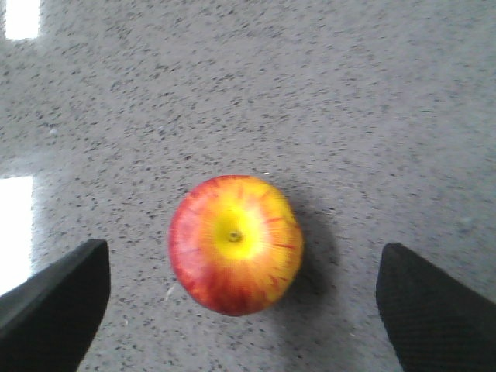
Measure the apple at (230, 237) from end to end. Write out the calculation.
Real size ≈ 6.8 cm
Endpoints: (203, 182), (266, 307)
Size in pixels = √((266 - 203)² + (307 - 182)²) = 140 px
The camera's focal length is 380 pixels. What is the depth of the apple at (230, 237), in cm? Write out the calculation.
Distance = focal length · real size / size in pixels = 380 · 6.8 / 140 = 18.5 cm
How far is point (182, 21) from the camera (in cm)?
28.7
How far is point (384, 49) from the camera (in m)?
0.289
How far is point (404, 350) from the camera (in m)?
0.094
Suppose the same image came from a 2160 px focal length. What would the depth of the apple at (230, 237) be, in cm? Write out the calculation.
Distance = focal length · real size / size in pixels = 2160 · 6.8 / 140 = 104.9 cm
